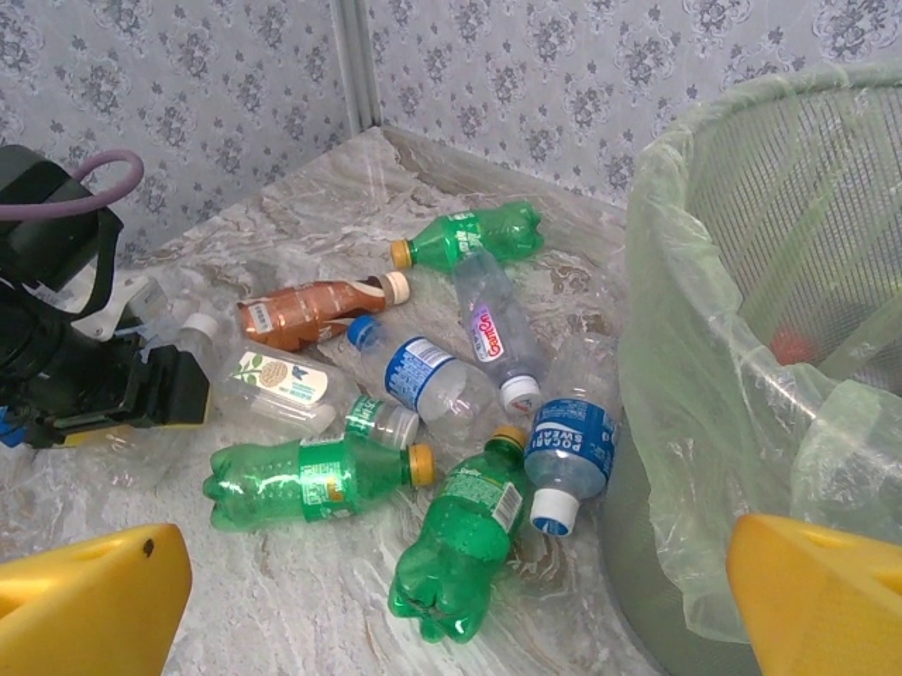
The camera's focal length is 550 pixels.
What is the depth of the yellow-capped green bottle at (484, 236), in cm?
57.6
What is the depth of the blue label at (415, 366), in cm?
45.5
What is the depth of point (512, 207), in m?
0.590
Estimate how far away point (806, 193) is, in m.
0.297
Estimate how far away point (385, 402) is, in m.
0.446
